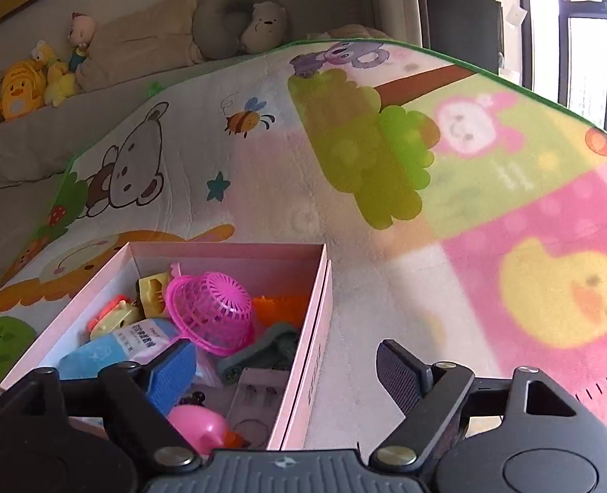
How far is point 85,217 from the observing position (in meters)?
0.667

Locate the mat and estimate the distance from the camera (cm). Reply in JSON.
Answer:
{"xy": [457, 237], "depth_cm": 35.0}

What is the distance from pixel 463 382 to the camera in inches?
3.21

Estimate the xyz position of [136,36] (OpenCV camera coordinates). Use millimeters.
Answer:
(-562, -725, 1054)

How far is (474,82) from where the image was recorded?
16.02 inches

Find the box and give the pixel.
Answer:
(311, 333)

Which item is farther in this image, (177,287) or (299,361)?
(177,287)

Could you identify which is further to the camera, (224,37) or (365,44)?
(224,37)

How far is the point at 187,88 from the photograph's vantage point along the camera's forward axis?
25.16 inches

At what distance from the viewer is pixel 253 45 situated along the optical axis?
1.058m

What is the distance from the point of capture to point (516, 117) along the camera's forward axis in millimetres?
371

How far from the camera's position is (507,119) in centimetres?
37.5

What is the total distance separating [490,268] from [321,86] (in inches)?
12.81

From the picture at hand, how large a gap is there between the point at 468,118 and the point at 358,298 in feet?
0.817

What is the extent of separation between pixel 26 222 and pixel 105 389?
994 millimetres

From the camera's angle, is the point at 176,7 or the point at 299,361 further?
the point at 176,7

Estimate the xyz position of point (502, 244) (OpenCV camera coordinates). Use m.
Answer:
(0.188, -0.002, 0.322)

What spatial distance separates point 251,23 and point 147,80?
0.379 metres

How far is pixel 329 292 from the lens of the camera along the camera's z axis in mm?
302
